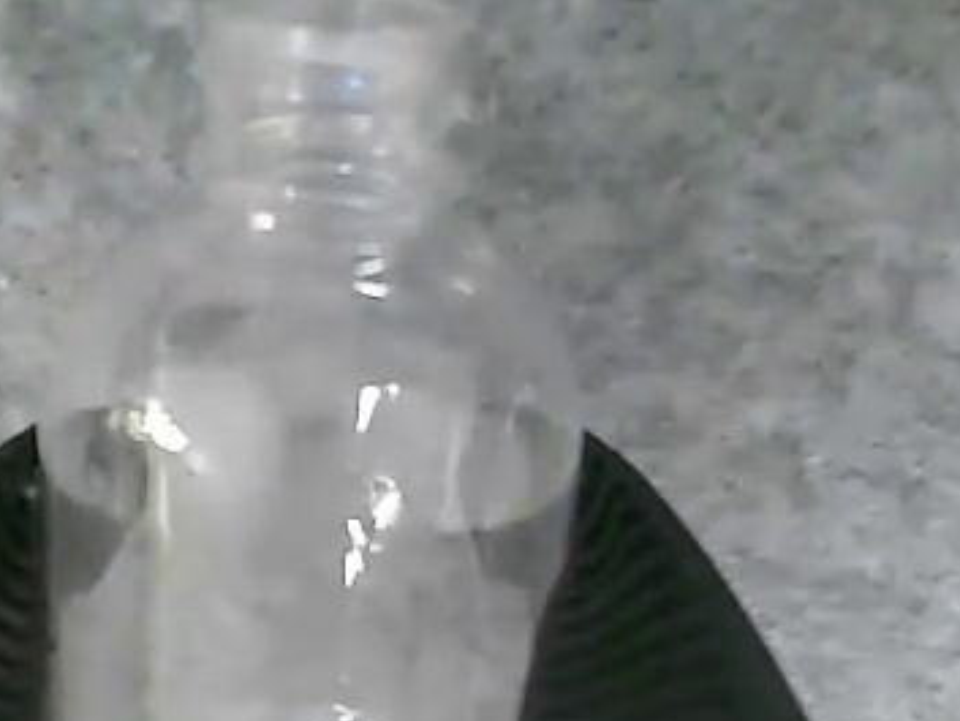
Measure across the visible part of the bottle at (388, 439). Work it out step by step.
Actual span ≈ 5.2 cm
Edges: (42, 439), (577, 439)
Span in pixels = 577 - 42 = 535 px
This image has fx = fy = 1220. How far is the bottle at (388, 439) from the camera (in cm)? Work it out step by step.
Distance = focal length * actual span / span in pixels = 1220 * 5.2 / 535 = 11.9 cm
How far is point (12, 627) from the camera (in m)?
0.10
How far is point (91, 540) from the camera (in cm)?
11.4
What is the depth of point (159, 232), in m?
0.11
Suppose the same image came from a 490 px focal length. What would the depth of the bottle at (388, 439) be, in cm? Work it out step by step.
Distance = focal length * actual span / span in pixels = 490 * 5.2 / 535 = 4.8 cm
